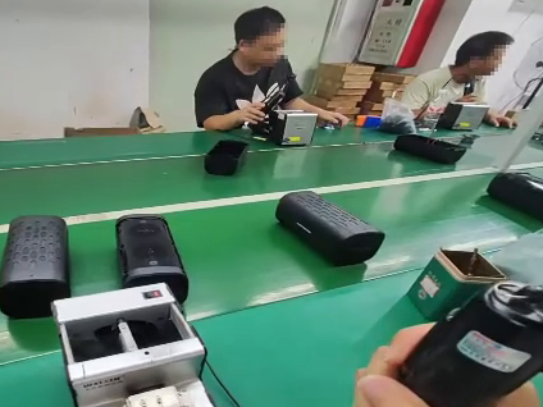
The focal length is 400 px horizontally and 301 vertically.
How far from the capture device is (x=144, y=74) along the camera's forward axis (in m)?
3.53

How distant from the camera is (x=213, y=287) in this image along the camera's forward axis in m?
0.74

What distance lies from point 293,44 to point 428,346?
5.06 metres

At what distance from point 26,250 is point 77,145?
122.6 centimetres

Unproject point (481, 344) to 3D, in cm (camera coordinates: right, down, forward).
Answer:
(8.3, 7.8, 17.7)

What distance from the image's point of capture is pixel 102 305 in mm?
376

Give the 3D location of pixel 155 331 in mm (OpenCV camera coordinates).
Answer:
(-135, 198, 430)

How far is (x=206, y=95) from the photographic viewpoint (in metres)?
1.93

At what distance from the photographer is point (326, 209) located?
33.57 inches

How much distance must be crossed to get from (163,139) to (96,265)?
1277mm

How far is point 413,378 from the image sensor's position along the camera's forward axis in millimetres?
212

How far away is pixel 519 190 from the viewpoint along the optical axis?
4.217 ft

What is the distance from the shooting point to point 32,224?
23.43 inches

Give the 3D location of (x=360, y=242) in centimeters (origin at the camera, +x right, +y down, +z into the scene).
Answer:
(16.0, 10.4, 81.4)

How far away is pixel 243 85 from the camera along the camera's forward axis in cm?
198.5
